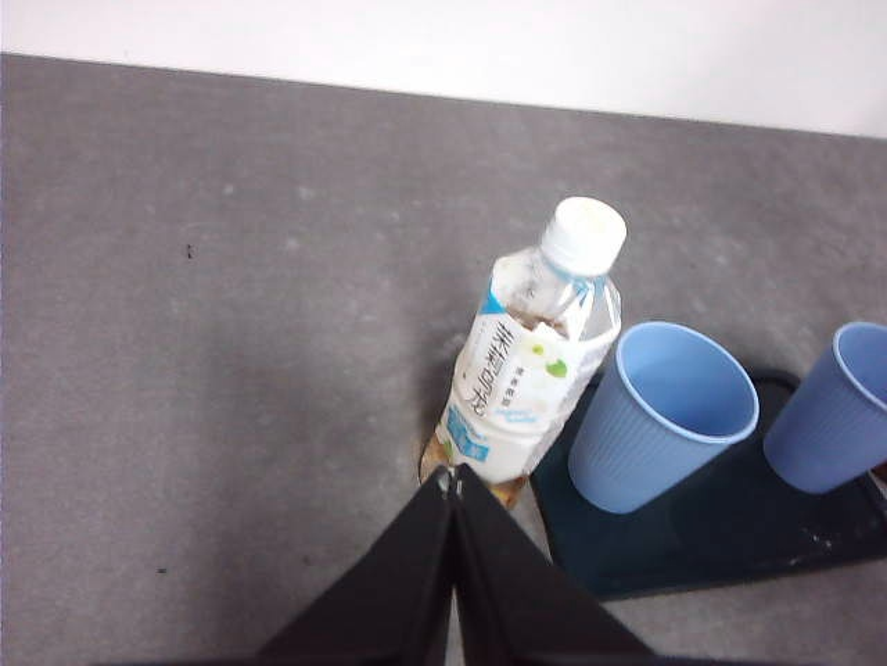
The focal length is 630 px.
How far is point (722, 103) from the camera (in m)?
0.804
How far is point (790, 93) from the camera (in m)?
0.816
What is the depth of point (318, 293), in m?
0.470
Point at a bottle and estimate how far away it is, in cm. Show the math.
Pixel: (546, 325)
Edges: (472, 323), (593, 371)
Apparent size = sqrt((593 - 472)^2 + (371 - 323)^2) = 130 px
Actual size ≈ 5.9 cm
Distance from the camera = focal length * actual size / apparent size = 630 * 5.9 / 130 = 28.6 cm
